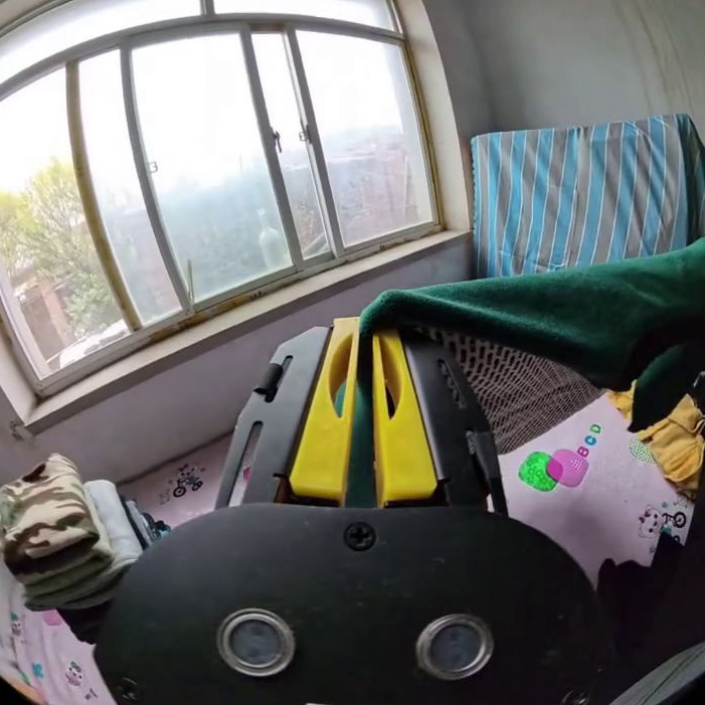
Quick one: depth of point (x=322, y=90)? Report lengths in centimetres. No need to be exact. 100
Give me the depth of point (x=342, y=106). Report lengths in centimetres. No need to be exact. 108
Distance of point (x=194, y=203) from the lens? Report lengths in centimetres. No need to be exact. 97
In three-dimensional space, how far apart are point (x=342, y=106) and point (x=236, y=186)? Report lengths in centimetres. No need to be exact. 69
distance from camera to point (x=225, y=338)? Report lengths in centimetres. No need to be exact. 101
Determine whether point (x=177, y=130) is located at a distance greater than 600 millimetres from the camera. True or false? True
